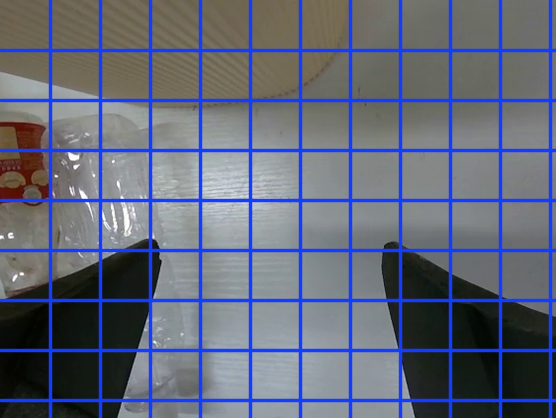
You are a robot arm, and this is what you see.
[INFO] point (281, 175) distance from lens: 264 mm
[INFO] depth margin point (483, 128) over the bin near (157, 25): 100 mm
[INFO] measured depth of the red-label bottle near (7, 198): 263 mm
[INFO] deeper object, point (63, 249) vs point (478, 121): point (63, 249)
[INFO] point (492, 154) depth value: 233 mm
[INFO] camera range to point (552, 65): 224 mm
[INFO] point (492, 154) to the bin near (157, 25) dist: 202 mm
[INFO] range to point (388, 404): 253 mm
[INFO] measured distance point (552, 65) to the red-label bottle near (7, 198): 357 mm
